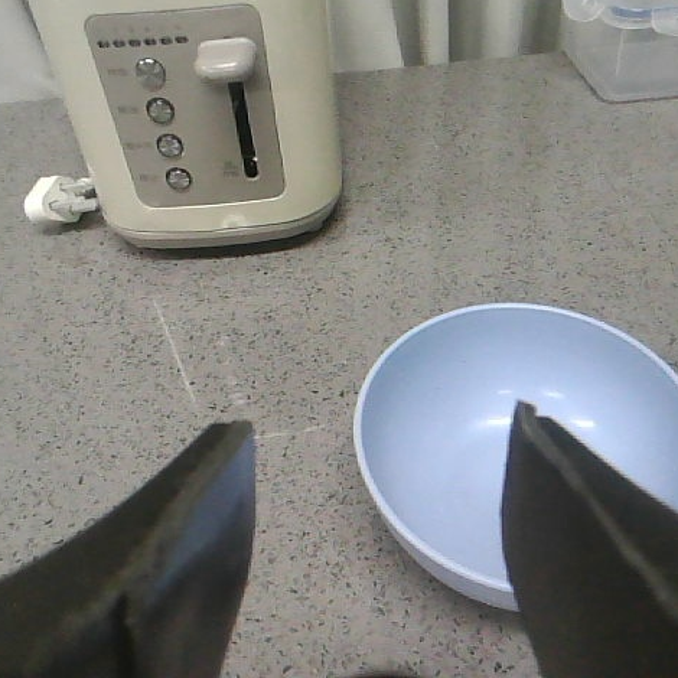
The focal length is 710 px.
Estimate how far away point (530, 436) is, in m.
0.11
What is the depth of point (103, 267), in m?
0.44
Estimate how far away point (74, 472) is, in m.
0.33
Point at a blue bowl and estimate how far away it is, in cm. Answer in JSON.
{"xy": [442, 390], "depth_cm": 32.5}
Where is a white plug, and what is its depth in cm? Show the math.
Position in the image: (58, 198)
Opposite edges: (61, 176), (61, 222)
Size in the image = 222 − 176 = 46 px
Real size ≈ 3.0 cm
Distance from the camera = focal length × real size / size in the image = 710 × 3.0 / 46 = 46.3 cm
